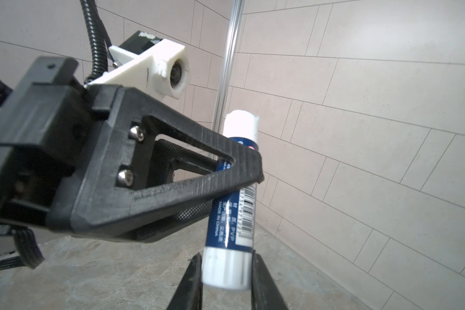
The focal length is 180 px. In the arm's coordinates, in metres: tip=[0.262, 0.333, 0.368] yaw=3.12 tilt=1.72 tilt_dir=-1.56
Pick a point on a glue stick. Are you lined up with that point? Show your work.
Glue stick: pixel (229, 236)
Where the gripper would land if lowered straight down: (224, 265)
Offset right in the picture ≈ -0.002 m
Offset up in the picture ≈ -0.004 m
Picture right, in the arm's axes = (cos(yaw), sin(yaw)) = (cos(3.12), sin(3.12)) = (-1.000, 0.022)
Picture up, in the arm's axes = (-sin(yaw), cos(yaw)) = (-0.022, -1.000)
Move = offset right × picture right + offset up × picture up = -0.002 × (-1.000, 0.022) + (-0.004) × (-0.022, -1.000) = (0.002, 0.004) m
Goal = tip + move = (0.262, 0.333) + (0.002, 0.004) = (0.264, 0.337) m
Length of the move = √(0.002² + 0.004²) = 0.004 m
Lined up (within 0.02 m)? 0.004 < 0.02, so yes
